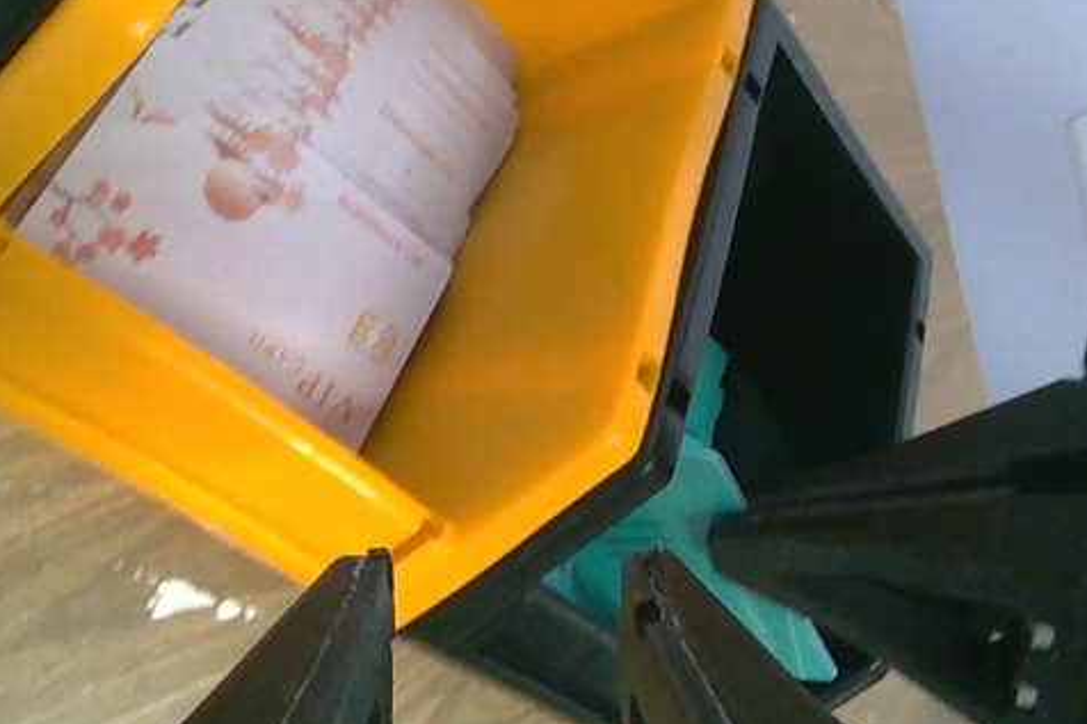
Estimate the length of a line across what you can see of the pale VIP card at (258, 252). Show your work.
Physical span ≈ 8.4 cm
Endpoints: (84, 141), (410, 350)
Apparent span = sqrt((410 - 84)^2 + (350 - 141)^2) = 387 px
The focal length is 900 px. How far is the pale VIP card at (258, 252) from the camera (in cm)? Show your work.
Depth = focal length * physical span / apparent span = 900 * 8.4 / 387 = 19.5 cm
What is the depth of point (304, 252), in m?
0.194
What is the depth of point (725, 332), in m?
0.316
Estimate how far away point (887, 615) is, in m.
0.183
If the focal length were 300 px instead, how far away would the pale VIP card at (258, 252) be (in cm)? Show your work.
Depth = focal length * physical span / apparent span = 300 * 8.4 / 387 = 6.5 cm
